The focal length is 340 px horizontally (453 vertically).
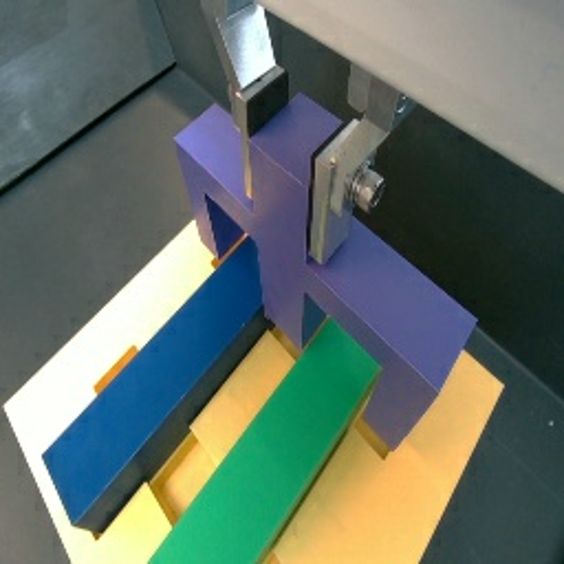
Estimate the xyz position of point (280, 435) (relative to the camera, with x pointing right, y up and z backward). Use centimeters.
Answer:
(0.3, -6.1, -18.2)

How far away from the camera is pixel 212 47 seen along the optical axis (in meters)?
0.385

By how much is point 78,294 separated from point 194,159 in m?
0.205

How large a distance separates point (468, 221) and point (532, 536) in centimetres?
16.7

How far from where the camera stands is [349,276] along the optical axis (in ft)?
0.489

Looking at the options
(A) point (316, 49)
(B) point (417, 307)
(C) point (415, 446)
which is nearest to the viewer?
(B) point (417, 307)

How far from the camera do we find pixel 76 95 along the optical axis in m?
0.407

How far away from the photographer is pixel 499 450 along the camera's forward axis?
24.9 cm

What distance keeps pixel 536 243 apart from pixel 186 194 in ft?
1.012

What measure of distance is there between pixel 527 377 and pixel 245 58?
0.281 metres

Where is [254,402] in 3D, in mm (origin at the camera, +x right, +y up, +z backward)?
(-13, -57, -217)

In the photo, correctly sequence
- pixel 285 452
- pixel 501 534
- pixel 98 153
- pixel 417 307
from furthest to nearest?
pixel 98 153 > pixel 501 534 > pixel 285 452 > pixel 417 307

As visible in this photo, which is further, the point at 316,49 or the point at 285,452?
the point at 316,49

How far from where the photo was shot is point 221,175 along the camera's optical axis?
0.584ft

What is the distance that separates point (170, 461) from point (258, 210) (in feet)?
0.451

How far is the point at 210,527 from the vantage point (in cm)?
16.5

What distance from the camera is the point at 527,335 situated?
26.2 centimetres

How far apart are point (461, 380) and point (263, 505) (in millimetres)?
139

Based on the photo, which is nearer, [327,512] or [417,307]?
[417,307]

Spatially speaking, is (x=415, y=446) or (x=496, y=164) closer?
(x=415, y=446)

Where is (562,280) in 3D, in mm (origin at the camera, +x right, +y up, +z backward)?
(193, 0, -229)

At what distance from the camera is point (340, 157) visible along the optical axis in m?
0.111

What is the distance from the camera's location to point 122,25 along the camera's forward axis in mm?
430
